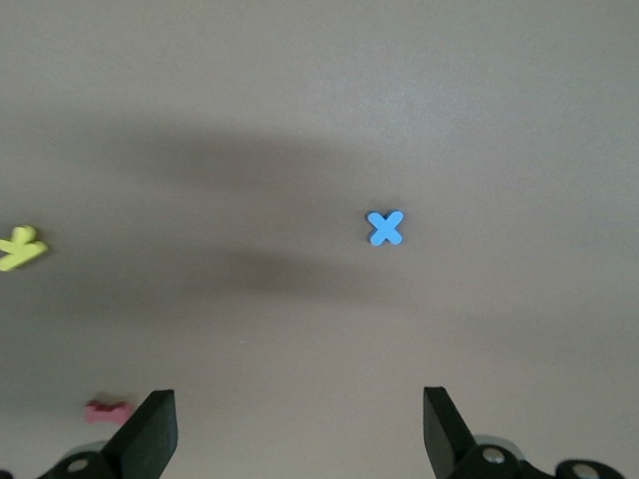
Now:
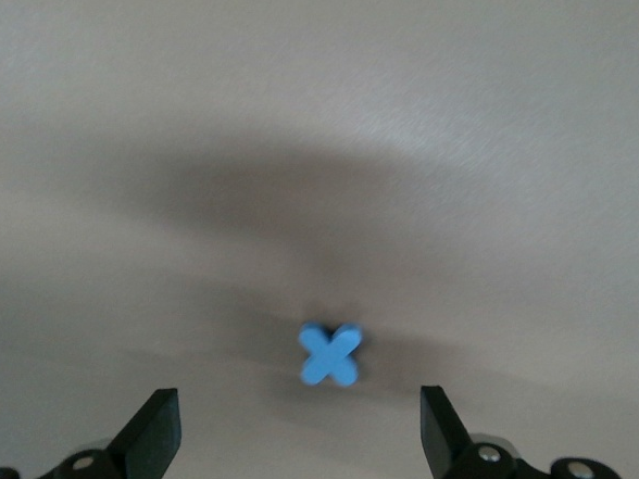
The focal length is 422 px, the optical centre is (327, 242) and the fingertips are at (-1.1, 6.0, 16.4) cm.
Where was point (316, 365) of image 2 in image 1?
[379, 233]
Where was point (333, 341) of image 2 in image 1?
[388, 218]
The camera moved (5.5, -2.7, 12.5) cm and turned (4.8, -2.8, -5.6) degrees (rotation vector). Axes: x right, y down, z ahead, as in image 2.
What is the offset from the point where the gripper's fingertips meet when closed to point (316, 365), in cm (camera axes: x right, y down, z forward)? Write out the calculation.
In image 1: (379, 233)
Lens distortion: small
With the camera's turn undone = (379, 233) rotated by (-4.8, 2.8, 5.6) degrees = (399, 275)
Parallax in y = 275 − 365 = -90 px
Pixels from centre = 275 − 242 = 33 px
Depth = (focal length × move down − pixels from centre × move ahead) ÷ parallax = (422 × (-2.7) − 33 × 12.5) ÷ (-90) = (-1139.4 − 412.5) ÷ (-90) = -1551.9 ÷ (-90) = 17.2 cm
Right of the camera = (x − centre x) × depth ÷ focal length = (316 − 327) × 17.2 ÷ 422 = -0.4 cm
Down from the camera = (y − centre y) × depth ÷ focal length = (365 − 242) × 17.2 ÷ 422 = 5.0 cm
Offset = (right, down, depth) − fingertips = (-0.4, 5.0, 17.2) − (-1.1, 6.0, 16.4) = (0.7, -1.0, 0.8) cm
If I closed now, would that point be between the fingertips? maybe
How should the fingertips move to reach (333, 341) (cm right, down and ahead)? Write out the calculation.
In image 1: (388, 218)
Lens distortion: small
With the camera's turn undone = (388, 218) rotated by (-4.8, 2.8, 5.6) degrees = (409, 260)
Parallax in y = 260 − 341 = -81 px
Pixels from centre = 260 − 242 = 18 px
Depth = (focal length × move down − pixels from centre × move ahead) ÷ parallax = (422 × (-2.7) − 18 × 12.5) ÷ (-81) = (-1139.4 − 225) ÷ (-81) = -1364.4 ÷ (-81) = 16.8 cm
Right of the camera = (x − centre x) × depth ÷ focal length = (333 − 327) × 16.8 ÷ 422 = 0.2 cm
Down from the camera = (y − centre y) × depth ÷ focal length = (341 − 242) × 16.8 ÷ 422 = 3.9 cm
Offset = (right, down, depth) − fingertips = (0.2, 3.9, 16.8) − (-1.1, 6.0, 16.4) = (1.3, -2.1, 0.4) cm
If I closed now, would that point be between the fingertips? no
